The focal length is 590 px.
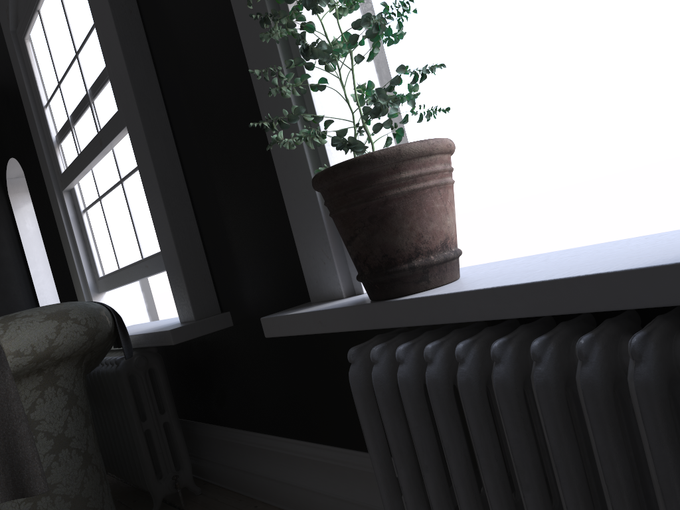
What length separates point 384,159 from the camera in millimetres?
1321

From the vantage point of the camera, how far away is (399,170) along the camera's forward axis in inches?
52.8

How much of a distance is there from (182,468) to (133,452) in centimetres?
26

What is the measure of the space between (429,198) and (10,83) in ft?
15.1

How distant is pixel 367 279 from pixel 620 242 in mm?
590

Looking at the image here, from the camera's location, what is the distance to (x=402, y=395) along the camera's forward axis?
1.30 meters

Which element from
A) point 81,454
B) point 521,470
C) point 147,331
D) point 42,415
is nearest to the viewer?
point 521,470

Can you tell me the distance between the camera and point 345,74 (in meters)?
1.96

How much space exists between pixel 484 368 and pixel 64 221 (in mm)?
3550

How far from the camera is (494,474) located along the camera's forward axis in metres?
1.16

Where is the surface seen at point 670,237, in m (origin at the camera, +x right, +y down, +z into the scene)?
(0.67, -0.06, 1.20)

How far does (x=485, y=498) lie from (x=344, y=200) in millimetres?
736

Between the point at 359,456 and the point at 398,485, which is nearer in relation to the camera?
the point at 398,485

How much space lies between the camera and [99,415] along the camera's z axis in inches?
134

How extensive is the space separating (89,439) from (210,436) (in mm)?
866

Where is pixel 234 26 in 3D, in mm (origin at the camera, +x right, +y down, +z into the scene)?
(-389, -884, 2163)

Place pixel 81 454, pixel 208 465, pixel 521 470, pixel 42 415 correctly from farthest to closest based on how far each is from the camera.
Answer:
pixel 208 465, pixel 81 454, pixel 42 415, pixel 521 470

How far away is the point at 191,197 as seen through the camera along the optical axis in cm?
273

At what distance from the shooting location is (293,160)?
6.02ft

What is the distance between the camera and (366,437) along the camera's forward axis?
4.71 feet

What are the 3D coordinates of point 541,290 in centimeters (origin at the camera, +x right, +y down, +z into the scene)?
(37, 4, 108)

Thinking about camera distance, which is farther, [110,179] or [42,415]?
[110,179]

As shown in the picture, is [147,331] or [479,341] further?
[147,331]
